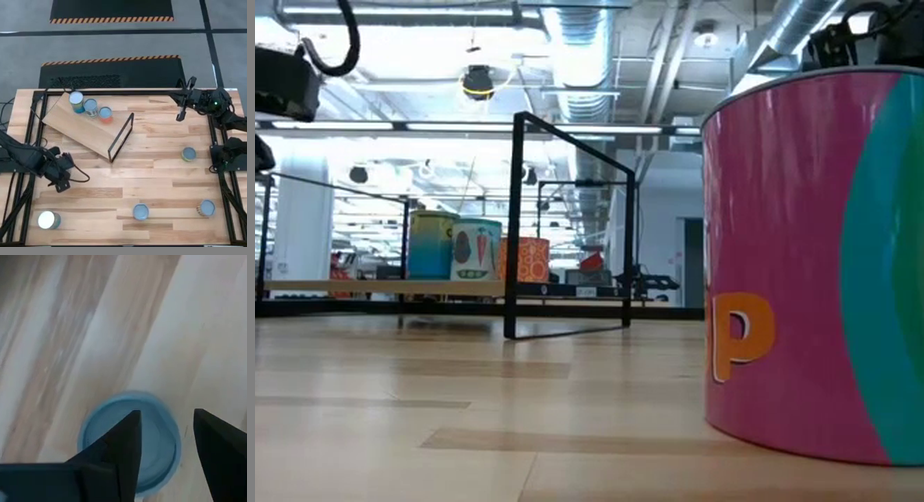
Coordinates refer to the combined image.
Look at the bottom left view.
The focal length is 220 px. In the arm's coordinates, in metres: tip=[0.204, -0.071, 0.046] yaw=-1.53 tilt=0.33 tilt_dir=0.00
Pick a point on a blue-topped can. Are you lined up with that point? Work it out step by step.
Blue-topped can: pixel (157, 437)
Where the gripper would land: (158, 400)
Offset right in the picture: about -0.001 m
Offset up in the picture: about -0.028 m
Picture right, in the arm's axes = (cos(yaw), sin(yaw)) = (cos(-1.53), sin(-1.53)) = (0.041, -0.999)
Picture up, in the arm's axes = (-sin(yaw), cos(yaw)) = (0.999, 0.041)
Move = offset right * picture right + offset up * picture up = -0.001 * (0.041, -0.999) + (-0.028) * (0.999, 0.041) = (-0.028, 0.000) m
Goal = tip + move = (0.204, -0.071) + (-0.028, 0.000) = (0.176, -0.071) m
Distance to move = sqrt((-0.028)^2 + 0.000^2) = 0.028 m
Lined up (within 0.02 m)? 0.028 >= 0.02, so no
